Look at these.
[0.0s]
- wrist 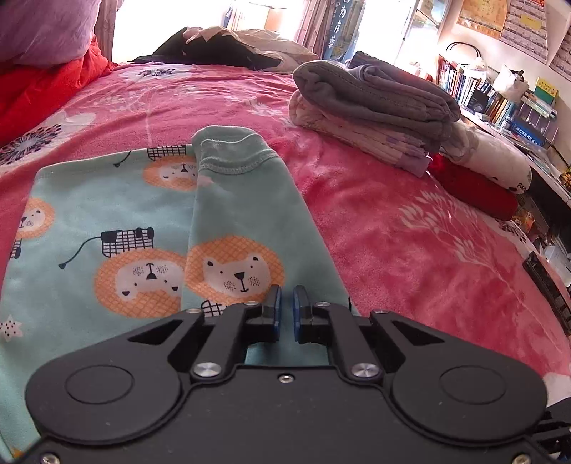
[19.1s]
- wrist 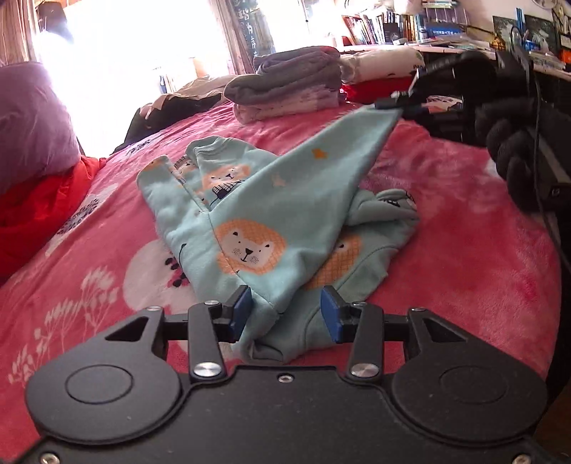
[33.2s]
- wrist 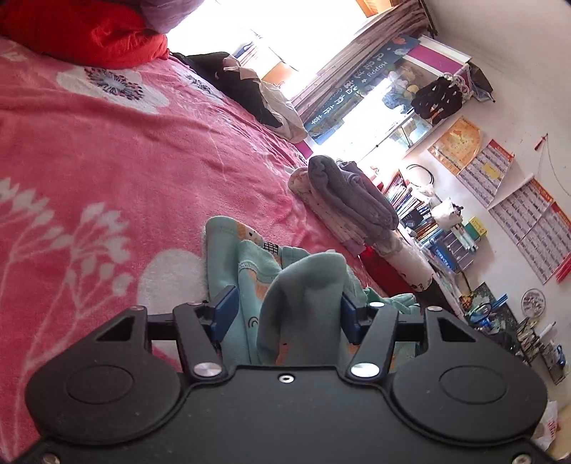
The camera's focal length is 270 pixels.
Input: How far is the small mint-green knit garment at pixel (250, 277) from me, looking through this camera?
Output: around 0.221 m
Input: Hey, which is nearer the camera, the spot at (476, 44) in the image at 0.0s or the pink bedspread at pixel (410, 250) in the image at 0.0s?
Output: the pink bedspread at pixel (410, 250) in the image at 0.0s
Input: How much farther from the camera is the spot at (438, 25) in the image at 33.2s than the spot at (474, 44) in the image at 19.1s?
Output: 1.017 m
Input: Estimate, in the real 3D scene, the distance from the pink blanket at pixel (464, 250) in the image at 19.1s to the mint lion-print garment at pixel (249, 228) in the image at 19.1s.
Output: around 0.180 m
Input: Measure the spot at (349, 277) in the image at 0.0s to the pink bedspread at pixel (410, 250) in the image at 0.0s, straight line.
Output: around 0.090 m
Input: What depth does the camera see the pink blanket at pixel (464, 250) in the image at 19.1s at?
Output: around 0.181 m
